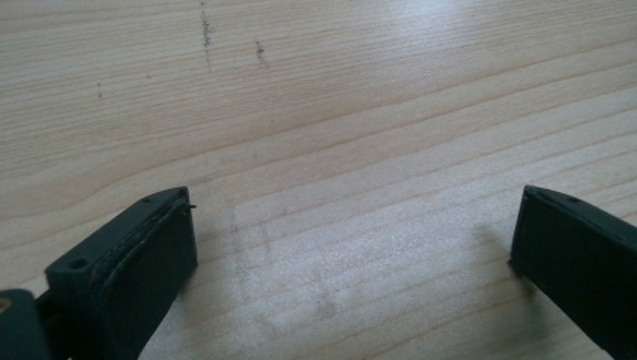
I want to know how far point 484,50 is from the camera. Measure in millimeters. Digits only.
133
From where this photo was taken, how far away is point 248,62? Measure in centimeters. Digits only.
13.1
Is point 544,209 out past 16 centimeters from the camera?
no
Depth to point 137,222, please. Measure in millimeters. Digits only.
65
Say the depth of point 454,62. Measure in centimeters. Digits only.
13.0
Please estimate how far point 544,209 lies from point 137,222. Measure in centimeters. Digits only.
8.9
